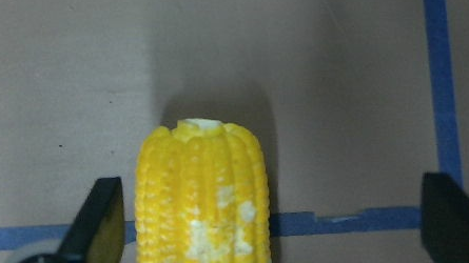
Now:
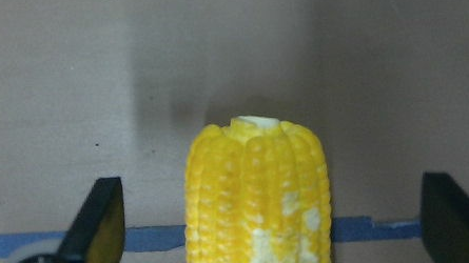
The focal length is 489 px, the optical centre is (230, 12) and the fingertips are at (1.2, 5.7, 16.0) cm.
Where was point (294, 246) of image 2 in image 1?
[229, 236]
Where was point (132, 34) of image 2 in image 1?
[92, 43]
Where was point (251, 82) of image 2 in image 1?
[202, 86]
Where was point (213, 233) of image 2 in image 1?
[157, 224]
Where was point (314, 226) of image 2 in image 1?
[249, 218]
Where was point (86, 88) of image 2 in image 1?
[51, 94]
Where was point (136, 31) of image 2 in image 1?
[96, 40]
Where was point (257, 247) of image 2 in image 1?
[195, 237]
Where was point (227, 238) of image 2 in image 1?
[168, 229]
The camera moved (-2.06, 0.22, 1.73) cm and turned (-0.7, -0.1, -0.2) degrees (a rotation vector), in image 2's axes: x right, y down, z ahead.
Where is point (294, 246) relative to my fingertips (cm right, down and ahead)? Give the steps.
Same point in image 1: (229, 236)
Lens distortion: small
Corrected for the turn = (229, 236) rotated by (0.7, 0.1, 0.2) degrees = (229, 229)
Shift in x = 229 - 294 = -65 px
Pixels from centre = 229 - 230 = -1 px
Depth = (focal length * move right - pixels from centre * move ahead) / shift = (489 * (-2.06) - (-1) * 1.73) / (-65) = (-1007.34 - (-1.73)) / (-65) = -1005.61 / (-65) = 15.5 cm
Right of the camera = (x - centre x) * depth / focal length = (294 - 230) * 15.5 / 489 = 2.0 cm
Down from the camera = (y - centre y) * depth / focal length = (246 - 12) * 15.5 / 489 = 7.4 cm
From the fingertips = (right, down, depth) - fingertips = (2.0, 7.4, 15.5) - (1.2, 5.7, 16.0) = (0.8, 1.7, -0.5) cm
Between the fingers? maybe
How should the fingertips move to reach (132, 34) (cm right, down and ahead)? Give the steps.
Same point in image 1: (92, 43)
Lens distortion: small
Corrected for the turn = (92, 43) rotated by (0.7, 0.1, 0.2) degrees = (93, 37)
Shift in x = 93 - 132 = -39 px
Pixels from centre = 93 - 230 = -137 px
Depth = (focal length * move right - pixels from centre * move ahead) / shift = (489 * (-2.06) - (-137) * 1.73) / (-39) = (-1007.34 - (-237.01)) / (-39) = -770.33 / (-39) = 19.8 cm
Right of the camera = (x - centre x) * depth / focal length = (132 - 230) * 19.8 / 489 = -4.0 cm
Down from the camera = (y - centre y) * depth / focal length = (34 - 12) * 19.8 / 489 = 0.9 cm
From the fingertips = (right, down, depth) - fingertips = (-4.0, 0.9, 19.8) - (1.2, 5.7, 16.0) = (-5.2, -4.8, 3.8) cm
Between the fingers? no
